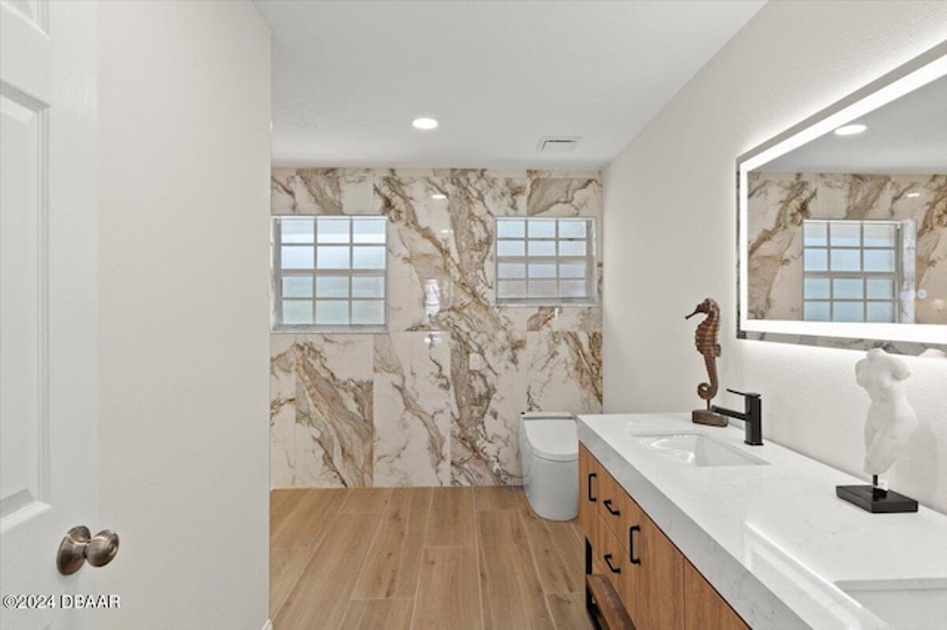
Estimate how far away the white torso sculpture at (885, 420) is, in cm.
130.6
